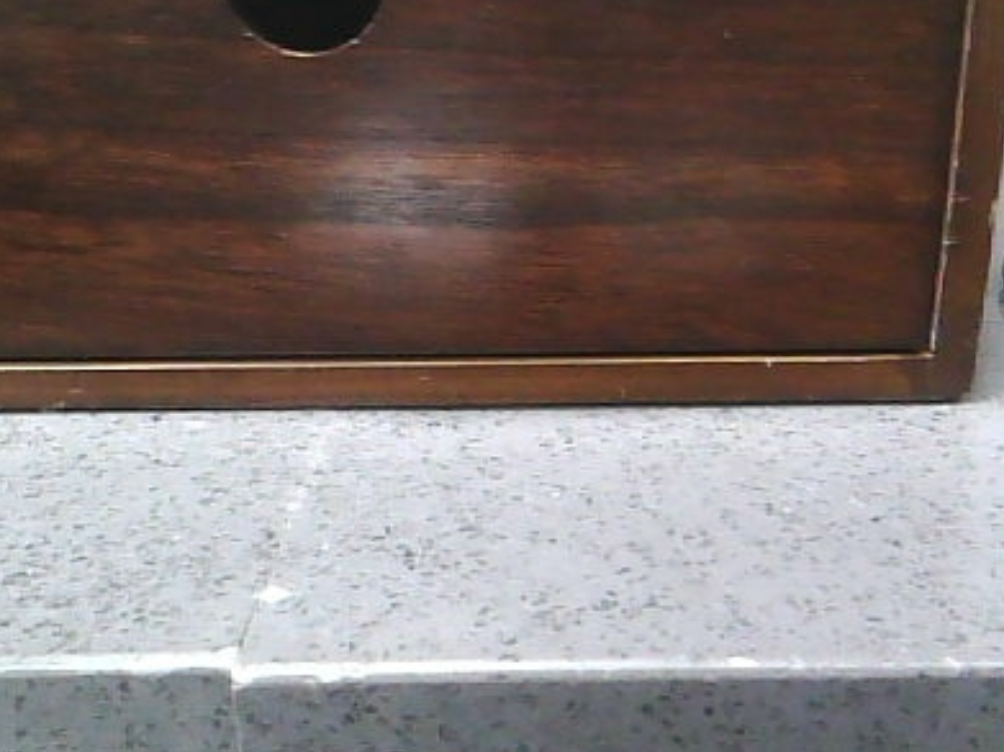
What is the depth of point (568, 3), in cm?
30.9
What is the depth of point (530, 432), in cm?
34.9
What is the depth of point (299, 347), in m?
0.341
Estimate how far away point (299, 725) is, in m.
0.241
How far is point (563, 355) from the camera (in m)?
0.344
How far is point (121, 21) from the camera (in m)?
0.311
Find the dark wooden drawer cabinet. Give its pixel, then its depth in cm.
(727, 119), 31.8 cm
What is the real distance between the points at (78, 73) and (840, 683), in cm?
23.5
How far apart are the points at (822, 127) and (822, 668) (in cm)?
14.7
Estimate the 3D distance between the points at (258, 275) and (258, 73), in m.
0.052
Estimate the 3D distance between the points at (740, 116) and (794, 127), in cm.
1.4
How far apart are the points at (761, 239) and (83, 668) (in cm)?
19.4
